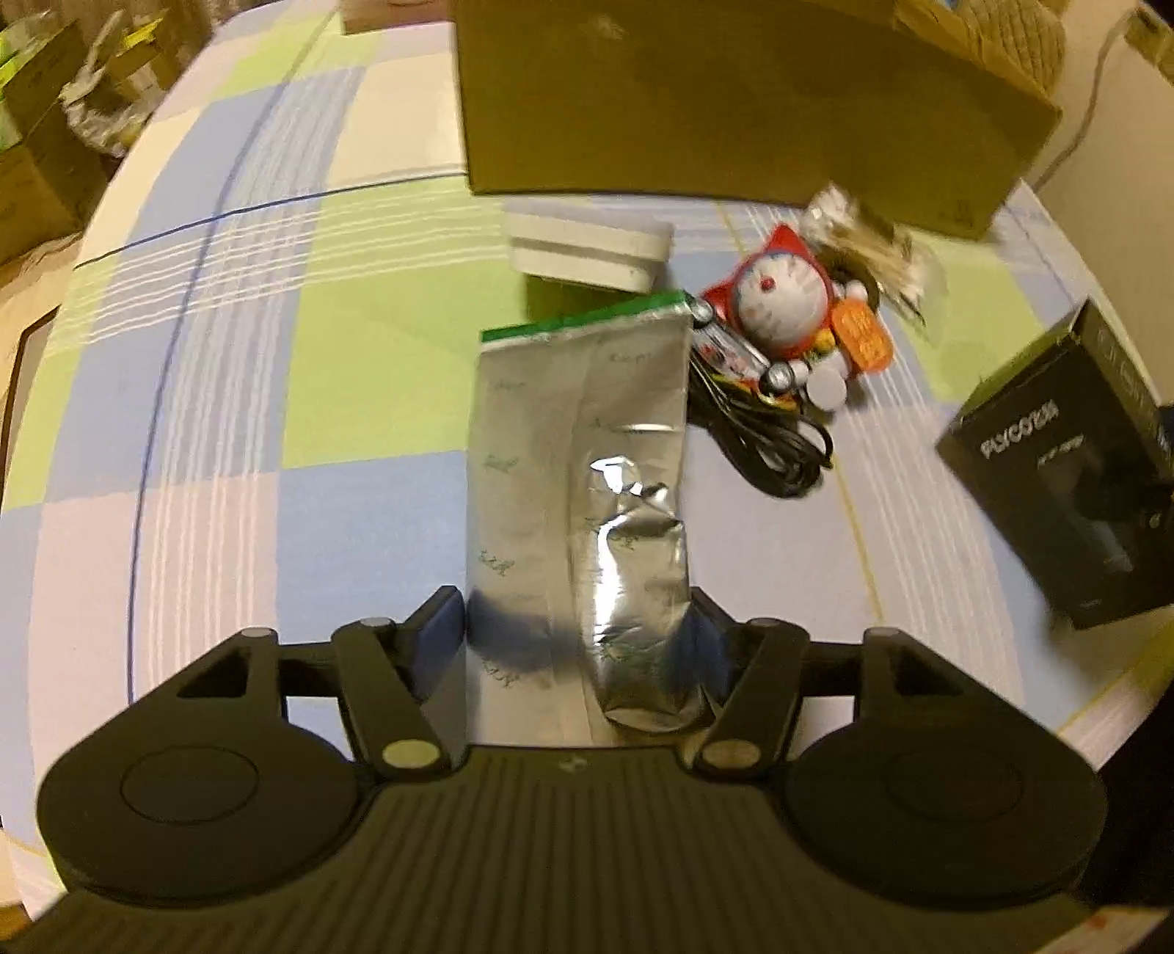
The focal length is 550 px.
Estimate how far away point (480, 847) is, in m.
0.045
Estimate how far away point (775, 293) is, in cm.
19.0
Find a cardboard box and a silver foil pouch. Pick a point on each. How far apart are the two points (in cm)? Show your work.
Cardboard box: at (1041, 452), depth ≈ 15.9 cm
Silver foil pouch: at (585, 643), depth ≈ 12.6 cm
Gap in the image plane ≈ 19.0 cm
Depth gap = 15.9 - 12.6 = 3.3 cm
Distance = √(gap in the image plane² + depth gap²) = √(19.0² + 3.3²) = 19.3 cm
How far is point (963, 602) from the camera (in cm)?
18.1
